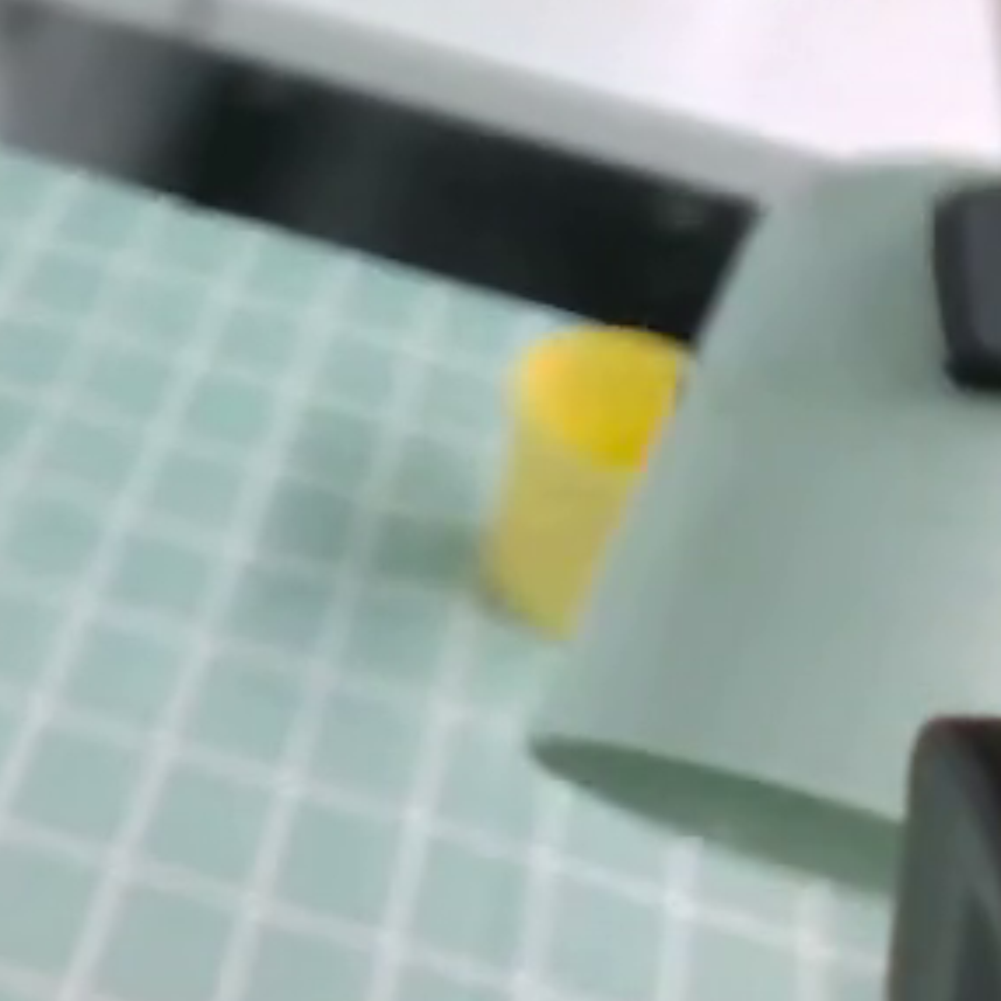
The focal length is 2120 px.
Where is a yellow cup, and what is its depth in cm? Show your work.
Pixel: (582, 463)
Edge pixels: (500, 600), (619, 327)
Apparent span = √((619 − 500)² + (600 − 327)²) = 298 px
Actual span ≈ 9.9 cm
Depth = focal length × actual span ÷ apparent span = 2120 × 9.9 ÷ 298 = 70.4 cm
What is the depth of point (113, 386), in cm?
76.9
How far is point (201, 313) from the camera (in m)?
0.813
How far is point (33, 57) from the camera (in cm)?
144.9
